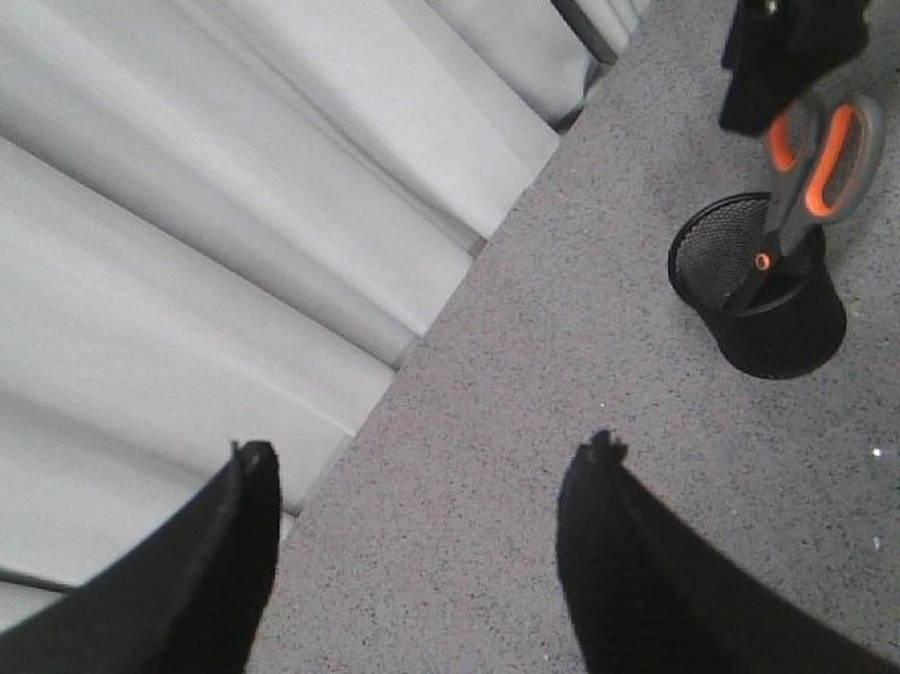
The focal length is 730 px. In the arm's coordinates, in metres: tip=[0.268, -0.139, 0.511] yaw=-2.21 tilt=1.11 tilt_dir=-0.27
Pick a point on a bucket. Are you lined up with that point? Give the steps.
Bucket: at (772, 332)
Going straight down, the gripper lands: below the image
Gap right in the image ≈ 0.029 m
Gap up in the image ≈ 0.197 m
Image right, in the arm's axes = (cos(yaw), sin(yaw)) = (cos(-2.21), sin(-2.21)) = (-0.597, -0.803)
Image up, in the arm's axes = (-sin(yaw), cos(yaw)) = (0.803, -0.597)
Move = gap right · image right + gap up · image up = 0.029 · (-0.597, -0.803) + 0.197 · (0.803, -0.597) = (0.141, -0.141) m
New position = tip + move = (0.268, -0.139) + (0.141, -0.141) = (0.409, -0.280) m
Length of the move = √(0.141² + (-0.141)²) = 0.199 m
Lined up (within 0.02 m)? 0.199 ≥ 0.02, so no
